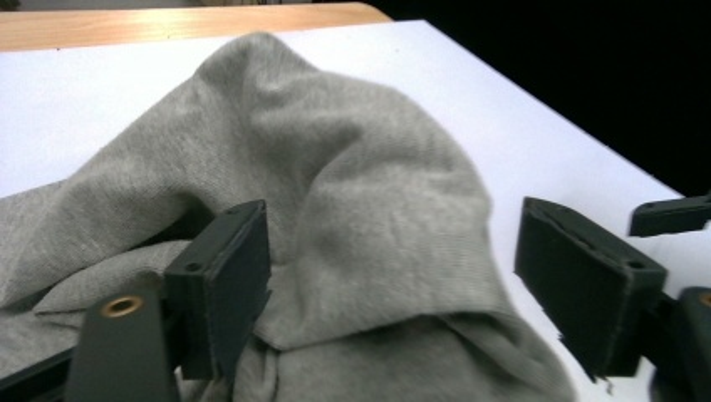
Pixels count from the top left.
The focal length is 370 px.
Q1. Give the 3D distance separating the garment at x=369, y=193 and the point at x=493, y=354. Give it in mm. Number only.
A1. 47

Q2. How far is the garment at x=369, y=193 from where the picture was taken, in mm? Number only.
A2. 93

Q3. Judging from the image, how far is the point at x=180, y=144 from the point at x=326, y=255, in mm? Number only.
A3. 57

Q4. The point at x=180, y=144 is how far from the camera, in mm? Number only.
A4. 109

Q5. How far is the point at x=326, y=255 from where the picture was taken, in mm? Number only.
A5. 93

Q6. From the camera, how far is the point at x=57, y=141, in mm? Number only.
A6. 193

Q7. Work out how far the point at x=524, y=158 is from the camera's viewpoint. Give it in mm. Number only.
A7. 321

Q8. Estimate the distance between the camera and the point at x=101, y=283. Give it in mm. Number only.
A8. 92

